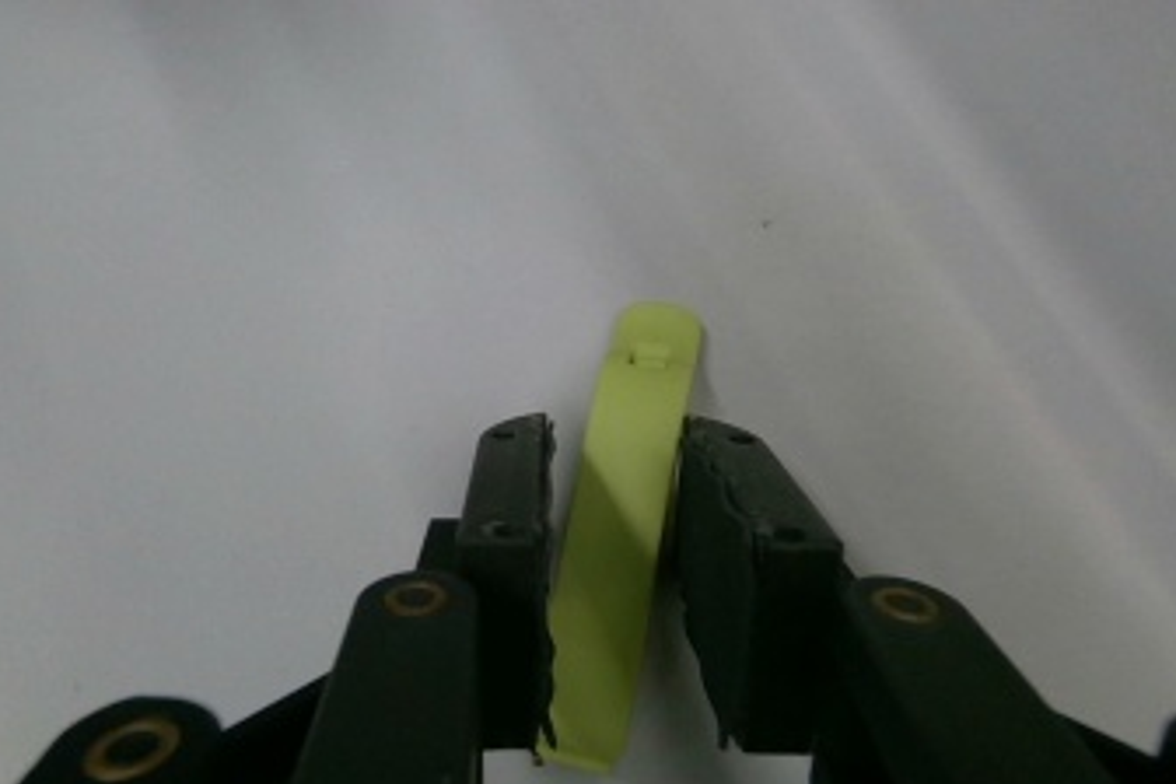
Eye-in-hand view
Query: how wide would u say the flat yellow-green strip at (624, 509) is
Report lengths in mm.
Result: ~11 mm
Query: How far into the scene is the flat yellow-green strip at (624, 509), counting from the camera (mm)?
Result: ~89 mm
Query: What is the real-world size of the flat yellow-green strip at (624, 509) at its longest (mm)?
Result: ~69 mm
